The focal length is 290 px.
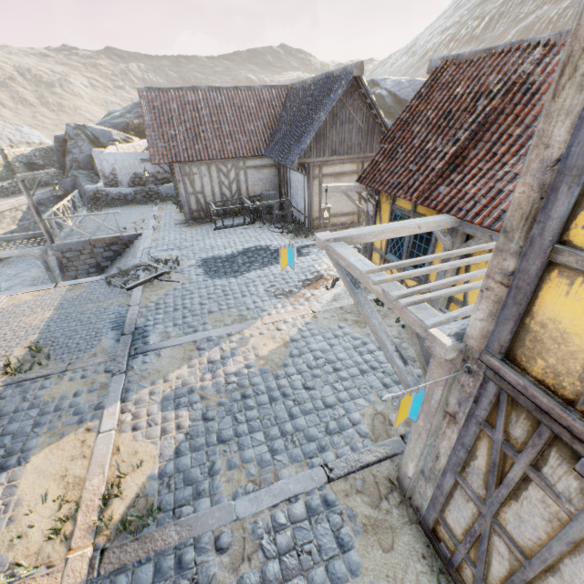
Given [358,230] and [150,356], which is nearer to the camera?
[358,230]

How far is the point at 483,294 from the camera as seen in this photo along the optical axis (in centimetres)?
231

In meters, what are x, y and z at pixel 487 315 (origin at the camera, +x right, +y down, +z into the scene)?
(1.55, 0.18, 2.31)

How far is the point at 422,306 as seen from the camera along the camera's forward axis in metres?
3.28

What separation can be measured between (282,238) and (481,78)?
326 inches

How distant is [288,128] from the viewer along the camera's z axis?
44.2 feet

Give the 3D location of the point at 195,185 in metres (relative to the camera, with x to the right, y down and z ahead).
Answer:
(-4.83, -5.33, 14.64)

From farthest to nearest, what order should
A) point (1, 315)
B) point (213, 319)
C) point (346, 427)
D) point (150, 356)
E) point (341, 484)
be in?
point (1, 315), point (213, 319), point (150, 356), point (346, 427), point (341, 484)

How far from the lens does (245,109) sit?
15352 mm

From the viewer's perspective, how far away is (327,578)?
3488 millimetres

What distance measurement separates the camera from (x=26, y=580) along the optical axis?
3568 mm

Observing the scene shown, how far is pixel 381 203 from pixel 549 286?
706cm

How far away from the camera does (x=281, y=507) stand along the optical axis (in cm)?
413

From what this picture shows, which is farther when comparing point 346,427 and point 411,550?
point 346,427

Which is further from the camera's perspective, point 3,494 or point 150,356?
point 150,356

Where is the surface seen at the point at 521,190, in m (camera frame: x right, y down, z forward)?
(1.48, -0.66, 1.89)

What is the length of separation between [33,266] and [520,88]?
25.6 meters

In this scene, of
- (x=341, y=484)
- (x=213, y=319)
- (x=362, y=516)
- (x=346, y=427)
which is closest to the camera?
(x=362, y=516)

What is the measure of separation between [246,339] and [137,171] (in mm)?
17403

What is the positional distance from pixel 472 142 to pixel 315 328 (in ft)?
17.7

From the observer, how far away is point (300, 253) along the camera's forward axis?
455 inches

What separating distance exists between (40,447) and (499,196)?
9107 mm

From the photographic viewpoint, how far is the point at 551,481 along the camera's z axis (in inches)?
82.7
